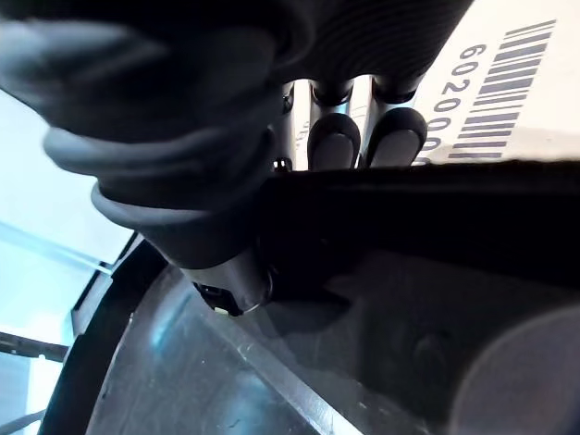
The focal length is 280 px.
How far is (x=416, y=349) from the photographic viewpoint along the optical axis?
0.10 metres

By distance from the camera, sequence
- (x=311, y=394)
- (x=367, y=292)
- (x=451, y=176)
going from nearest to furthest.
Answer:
(x=451, y=176) → (x=311, y=394) → (x=367, y=292)

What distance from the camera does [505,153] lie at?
114 millimetres

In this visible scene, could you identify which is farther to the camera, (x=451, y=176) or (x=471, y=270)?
(x=471, y=270)

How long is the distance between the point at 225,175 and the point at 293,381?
0.07 m

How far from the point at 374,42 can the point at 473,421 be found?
12.8cm

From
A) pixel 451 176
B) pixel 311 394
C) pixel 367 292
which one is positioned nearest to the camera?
pixel 451 176

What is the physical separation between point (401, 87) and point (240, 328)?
118 millimetres

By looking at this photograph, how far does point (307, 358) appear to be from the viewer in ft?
0.32

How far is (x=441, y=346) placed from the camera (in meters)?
0.10

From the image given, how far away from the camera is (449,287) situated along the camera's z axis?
10.5 centimetres

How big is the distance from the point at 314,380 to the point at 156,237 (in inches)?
2.64

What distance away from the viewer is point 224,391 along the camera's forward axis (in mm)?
99

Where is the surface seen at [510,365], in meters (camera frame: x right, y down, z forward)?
(0.075, 0.051, 0.096)

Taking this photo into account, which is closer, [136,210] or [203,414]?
[136,210]

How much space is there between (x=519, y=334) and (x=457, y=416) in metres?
0.04

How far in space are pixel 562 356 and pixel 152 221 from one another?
12.1 centimetres

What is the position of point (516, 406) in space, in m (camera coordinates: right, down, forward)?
(0.076, 0.064, 0.093)

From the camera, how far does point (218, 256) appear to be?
0.241 ft

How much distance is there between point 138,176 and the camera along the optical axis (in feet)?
0.20

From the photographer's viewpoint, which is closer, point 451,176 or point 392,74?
point 451,176

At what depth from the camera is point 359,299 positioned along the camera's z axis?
0.10 m

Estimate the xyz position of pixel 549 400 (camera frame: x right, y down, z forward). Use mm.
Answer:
(81, 57, 85)
